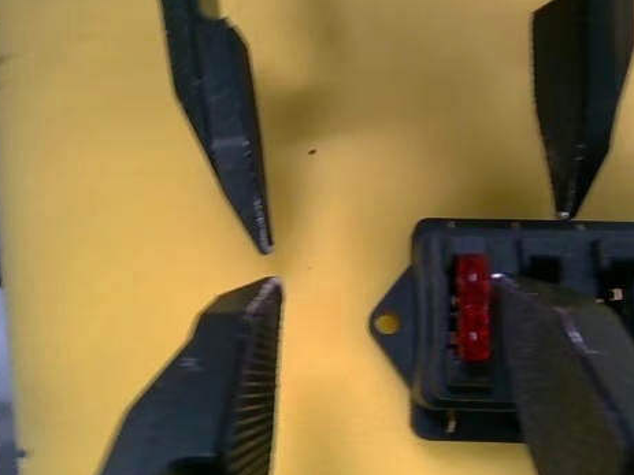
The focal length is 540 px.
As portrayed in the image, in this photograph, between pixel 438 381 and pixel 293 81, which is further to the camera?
pixel 293 81

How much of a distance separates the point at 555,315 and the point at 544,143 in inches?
2.56

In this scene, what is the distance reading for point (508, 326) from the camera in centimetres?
9.3

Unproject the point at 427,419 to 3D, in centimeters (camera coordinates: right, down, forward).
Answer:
(2.5, 4.1, 11.7)

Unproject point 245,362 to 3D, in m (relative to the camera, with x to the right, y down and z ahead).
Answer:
(-0.009, 0.016, 0.069)

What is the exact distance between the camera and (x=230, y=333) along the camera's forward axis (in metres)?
0.073

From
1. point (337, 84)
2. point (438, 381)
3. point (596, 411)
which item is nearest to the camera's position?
point (596, 411)

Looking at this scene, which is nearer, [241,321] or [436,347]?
[241,321]

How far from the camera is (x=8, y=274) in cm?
14.8

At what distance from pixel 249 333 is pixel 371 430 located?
6.0 cm

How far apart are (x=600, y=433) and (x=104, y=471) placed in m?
0.056

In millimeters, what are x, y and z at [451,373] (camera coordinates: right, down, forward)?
(27, 27, 105)

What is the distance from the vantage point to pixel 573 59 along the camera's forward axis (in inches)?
4.51

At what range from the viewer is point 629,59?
110mm

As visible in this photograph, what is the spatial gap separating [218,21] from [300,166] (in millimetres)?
42

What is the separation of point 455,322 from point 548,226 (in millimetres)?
30

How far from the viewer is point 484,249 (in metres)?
0.110

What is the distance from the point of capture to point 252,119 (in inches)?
4.82

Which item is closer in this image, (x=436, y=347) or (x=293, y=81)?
(x=436, y=347)

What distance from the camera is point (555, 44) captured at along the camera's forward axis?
0.120 metres

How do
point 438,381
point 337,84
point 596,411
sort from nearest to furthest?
point 596,411, point 438,381, point 337,84

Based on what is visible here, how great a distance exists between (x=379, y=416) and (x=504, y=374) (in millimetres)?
33

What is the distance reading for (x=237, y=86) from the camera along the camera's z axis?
0.386 feet
